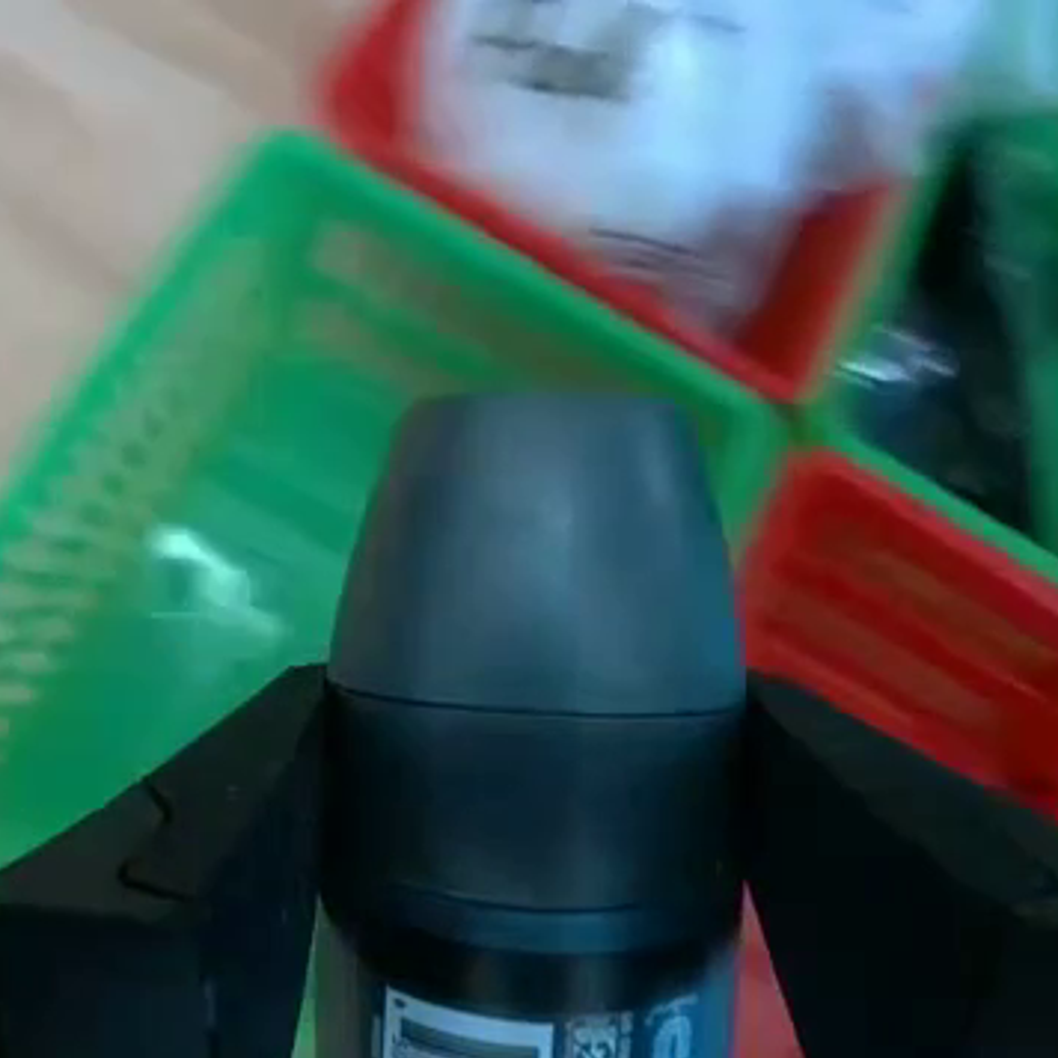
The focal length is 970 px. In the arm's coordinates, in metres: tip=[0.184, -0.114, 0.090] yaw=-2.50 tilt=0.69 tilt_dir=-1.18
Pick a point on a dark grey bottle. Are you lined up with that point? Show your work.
Dark grey bottle: pixel (524, 685)
Where the gripper would land if it went straight down: (529, 705)
Error right in the picture ≈ -0.007 m
Error up in the picture ≈ -0.001 m
Picture right, in the arm's axes = (cos(yaw), sin(yaw)) = (cos(-2.50), sin(-2.50)) = (-0.801, -0.598)
Picture up, in the arm's axes = (-sin(yaw), cos(yaw)) = (0.598, -0.801)
Move = error right * picture right + error up * picture up = -0.007 * (-0.801, -0.598) + (-0.001) * (0.598, -0.801) = (0.005, 0.005) m
Goal = tip + move = (0.184, -0.114) + (0.005, 0.005) = (0.189, -0.109) m
Length of the move = sqrt(0.005^2 + 0.005^2) = 0.007 m
Lined up (within 0.02 m)? 0.007 < 0.02, so yes
